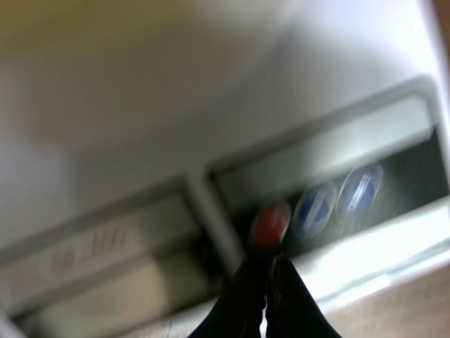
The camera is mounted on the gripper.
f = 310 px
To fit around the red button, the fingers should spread one centimetre.
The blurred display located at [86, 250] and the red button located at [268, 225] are five centimetres apart.
